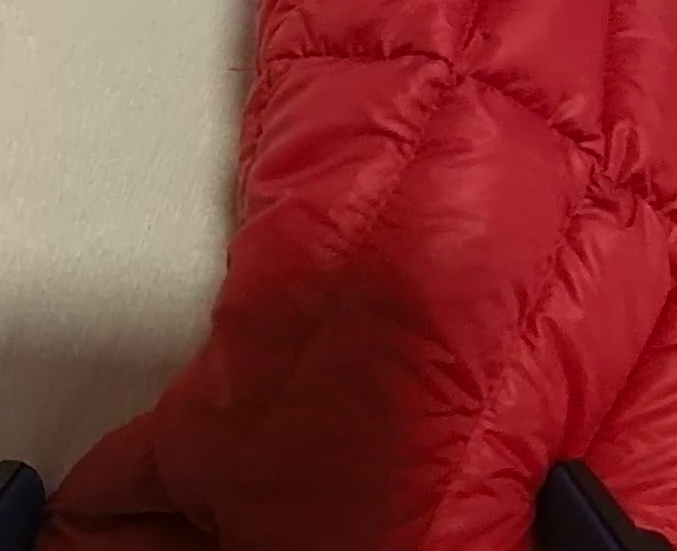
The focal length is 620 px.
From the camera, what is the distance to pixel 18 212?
0.125 metres

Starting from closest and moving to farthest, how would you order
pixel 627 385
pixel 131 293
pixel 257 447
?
pixel 257 447 < pixel 627 385 < pixel 131 293

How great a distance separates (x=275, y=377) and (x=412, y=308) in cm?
2.2

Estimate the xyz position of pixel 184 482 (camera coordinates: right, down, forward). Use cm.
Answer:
(-2.3, 3.1, 8.7)

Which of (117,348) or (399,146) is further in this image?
(117,348)

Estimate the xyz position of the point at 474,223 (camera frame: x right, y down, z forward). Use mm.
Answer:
(20, -8, 90)

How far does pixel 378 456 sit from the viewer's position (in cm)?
8.5

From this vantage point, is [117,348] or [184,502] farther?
[117,348]

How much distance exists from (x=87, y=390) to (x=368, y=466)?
0.063 meters

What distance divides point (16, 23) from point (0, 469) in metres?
0.122

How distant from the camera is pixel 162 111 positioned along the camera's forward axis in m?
0.148

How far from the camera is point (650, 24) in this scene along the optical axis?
0.118 meters

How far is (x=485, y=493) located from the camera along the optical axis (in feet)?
0.291

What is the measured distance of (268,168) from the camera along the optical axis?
0.098 m

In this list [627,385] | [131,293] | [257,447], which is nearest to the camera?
[257,447]

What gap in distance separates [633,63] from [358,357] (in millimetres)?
85

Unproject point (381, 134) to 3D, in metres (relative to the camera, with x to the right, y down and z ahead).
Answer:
(0.007, -0.022, 0.093)

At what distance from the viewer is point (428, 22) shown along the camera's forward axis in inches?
3.77

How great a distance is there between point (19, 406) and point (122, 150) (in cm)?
6.5

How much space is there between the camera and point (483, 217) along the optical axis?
3.56 inches

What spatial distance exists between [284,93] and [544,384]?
6.5 cm

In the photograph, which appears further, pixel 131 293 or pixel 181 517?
pixel 131 293

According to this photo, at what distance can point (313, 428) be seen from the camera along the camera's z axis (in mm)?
86
